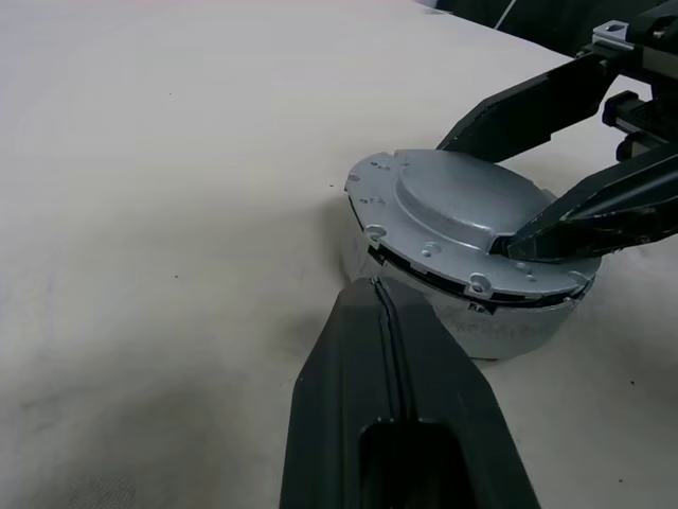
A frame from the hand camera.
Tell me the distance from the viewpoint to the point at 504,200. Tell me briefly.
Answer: Depth: 14.5 cm.
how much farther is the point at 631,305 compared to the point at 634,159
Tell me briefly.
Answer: The point at 631,305 is farther by 5.9 cm.
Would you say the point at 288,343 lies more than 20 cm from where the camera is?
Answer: No.
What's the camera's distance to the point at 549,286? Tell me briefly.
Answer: 12.1 cm.
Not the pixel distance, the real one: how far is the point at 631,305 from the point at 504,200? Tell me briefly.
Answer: The distance is about 8.7 cm.
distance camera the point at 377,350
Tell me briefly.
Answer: Roughly 6.7 cm from the viewpoint.
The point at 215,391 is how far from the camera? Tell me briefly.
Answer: Estimated at 11.8 cm.
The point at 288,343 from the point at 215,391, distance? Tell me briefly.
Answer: About 2.7 cm.
